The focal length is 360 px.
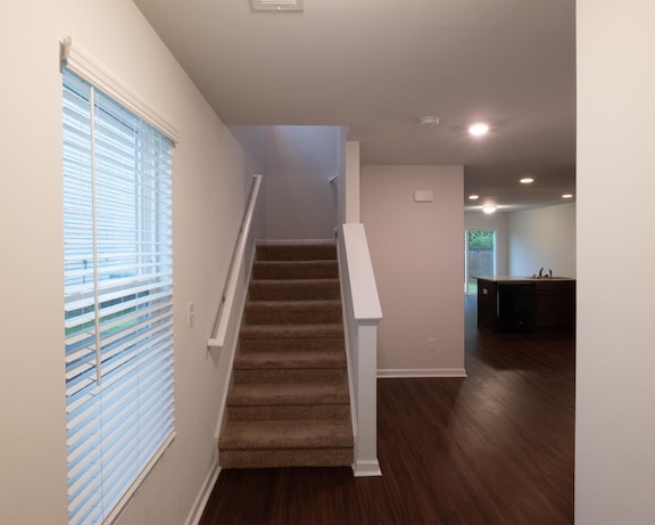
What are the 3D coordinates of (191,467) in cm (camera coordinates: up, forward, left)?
(-111, 199, 74)

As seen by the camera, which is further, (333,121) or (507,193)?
(507,193)

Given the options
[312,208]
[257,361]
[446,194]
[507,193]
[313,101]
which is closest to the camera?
[313,101]

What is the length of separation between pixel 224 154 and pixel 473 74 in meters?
1.74

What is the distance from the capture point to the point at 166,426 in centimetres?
166

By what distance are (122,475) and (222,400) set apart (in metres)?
1.33

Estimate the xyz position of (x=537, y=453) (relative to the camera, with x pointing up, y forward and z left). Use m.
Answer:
(-1.42, 2.66, -1.56)

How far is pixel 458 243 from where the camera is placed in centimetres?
430

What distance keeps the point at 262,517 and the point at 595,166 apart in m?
2.30

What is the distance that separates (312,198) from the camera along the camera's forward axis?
5.23m

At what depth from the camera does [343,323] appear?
128 inches

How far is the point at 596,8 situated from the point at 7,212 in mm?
1593

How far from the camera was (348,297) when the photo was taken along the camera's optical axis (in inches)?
123

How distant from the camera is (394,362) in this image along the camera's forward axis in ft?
14.1

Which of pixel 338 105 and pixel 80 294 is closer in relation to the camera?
pixel 80 294

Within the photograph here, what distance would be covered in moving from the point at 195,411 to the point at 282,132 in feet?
13.2

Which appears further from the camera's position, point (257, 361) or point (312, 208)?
point (312, 208)

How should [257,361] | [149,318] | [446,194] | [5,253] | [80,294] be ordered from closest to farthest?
[5,253] → [80,294] → [149,318] → [257,361] → [446,194]

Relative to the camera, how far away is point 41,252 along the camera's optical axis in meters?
0.91

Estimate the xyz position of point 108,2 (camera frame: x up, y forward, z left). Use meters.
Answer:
(0.86, 1.19, 0.72)

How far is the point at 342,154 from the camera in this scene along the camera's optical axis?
3.25m

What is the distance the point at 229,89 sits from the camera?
2.06 meters

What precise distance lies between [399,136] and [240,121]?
1.30 m
